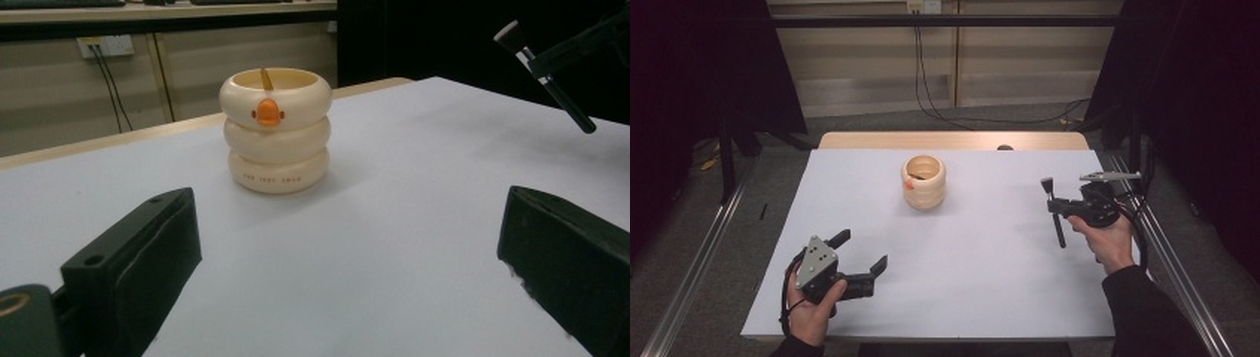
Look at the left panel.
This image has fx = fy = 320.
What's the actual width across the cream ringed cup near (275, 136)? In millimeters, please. approximately 96 mm
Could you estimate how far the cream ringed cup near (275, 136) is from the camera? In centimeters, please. approximately 27.2 cm
